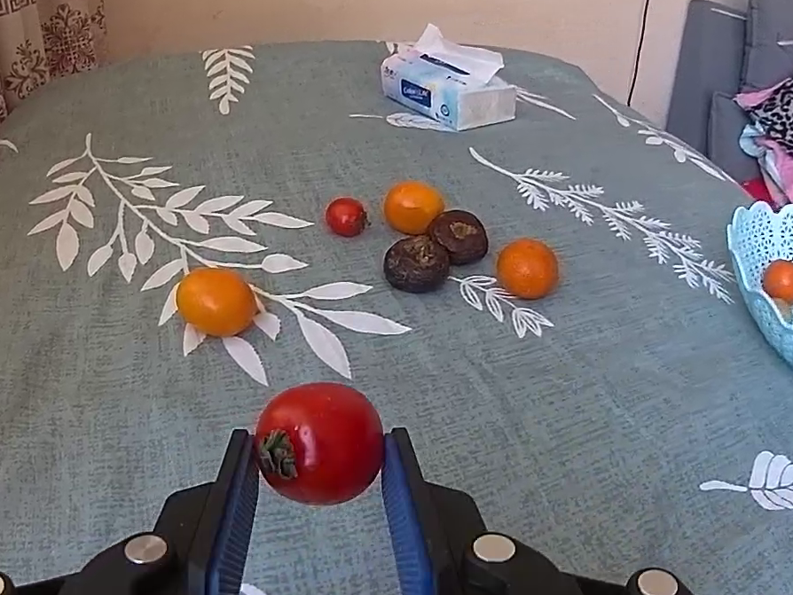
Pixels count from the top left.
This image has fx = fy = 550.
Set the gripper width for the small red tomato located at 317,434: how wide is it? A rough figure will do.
0.03 m wide.
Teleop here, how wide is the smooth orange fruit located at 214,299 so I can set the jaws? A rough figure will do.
Something like 0.04 m.
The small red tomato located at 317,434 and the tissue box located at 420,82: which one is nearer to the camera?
It looks like the small red tomato is nearer.
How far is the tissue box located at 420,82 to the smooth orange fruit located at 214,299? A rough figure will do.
Close to 0.37 m.
